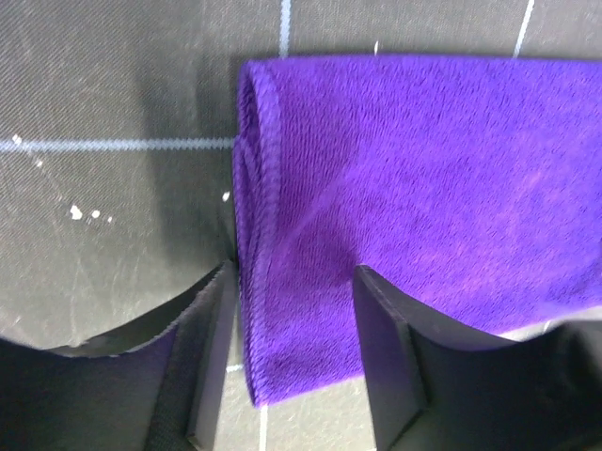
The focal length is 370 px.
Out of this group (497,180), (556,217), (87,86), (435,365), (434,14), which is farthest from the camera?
(556,217)

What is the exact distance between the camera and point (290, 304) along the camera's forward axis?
5.97 inches

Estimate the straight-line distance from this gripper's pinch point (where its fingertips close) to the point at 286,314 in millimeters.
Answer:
18

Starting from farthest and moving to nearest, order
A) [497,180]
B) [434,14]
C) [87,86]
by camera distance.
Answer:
[497,180] > [434,14] > [87,86]

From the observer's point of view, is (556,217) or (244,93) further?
(556,217)

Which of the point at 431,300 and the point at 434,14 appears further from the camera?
the point at 431,300

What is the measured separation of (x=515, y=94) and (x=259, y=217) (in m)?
0.117

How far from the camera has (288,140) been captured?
12.1 cm

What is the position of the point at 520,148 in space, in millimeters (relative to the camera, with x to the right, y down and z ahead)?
(97, -35, 163)

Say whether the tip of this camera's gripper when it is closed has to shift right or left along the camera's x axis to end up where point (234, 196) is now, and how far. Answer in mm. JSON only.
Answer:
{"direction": "left", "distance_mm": 21}

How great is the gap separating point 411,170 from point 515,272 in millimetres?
101

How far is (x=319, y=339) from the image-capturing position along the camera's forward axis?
0.544ft

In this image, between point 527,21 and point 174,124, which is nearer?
point 174,124

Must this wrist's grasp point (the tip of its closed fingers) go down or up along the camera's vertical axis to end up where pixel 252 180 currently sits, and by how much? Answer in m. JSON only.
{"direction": "up", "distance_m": 0.034}

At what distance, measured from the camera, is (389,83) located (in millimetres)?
128

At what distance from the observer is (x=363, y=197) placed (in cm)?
14.4

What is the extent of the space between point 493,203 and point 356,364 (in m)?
0.101

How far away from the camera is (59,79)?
10.5 cm

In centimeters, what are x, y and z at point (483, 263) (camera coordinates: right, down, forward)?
(9.2, 1.8, 18.7)

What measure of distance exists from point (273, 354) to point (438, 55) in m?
0.140

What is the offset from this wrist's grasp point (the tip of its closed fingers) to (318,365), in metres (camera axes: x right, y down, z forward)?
(0.011, 0.046, 0.022)

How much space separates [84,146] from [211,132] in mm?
40

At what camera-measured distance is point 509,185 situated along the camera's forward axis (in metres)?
0.170

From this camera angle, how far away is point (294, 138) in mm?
121

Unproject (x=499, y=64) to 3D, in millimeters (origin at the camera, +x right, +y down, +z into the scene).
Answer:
(79, -65, 145)

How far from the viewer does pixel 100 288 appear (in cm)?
13.6
